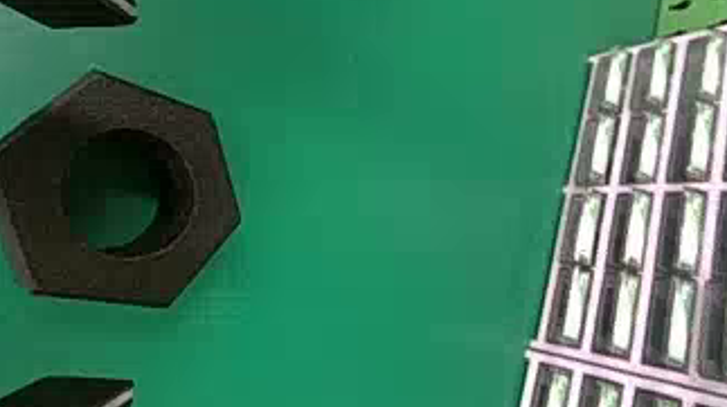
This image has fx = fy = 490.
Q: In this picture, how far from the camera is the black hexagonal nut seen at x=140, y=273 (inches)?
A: 7.6 inches
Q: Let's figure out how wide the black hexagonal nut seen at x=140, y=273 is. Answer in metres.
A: 0.092 metres
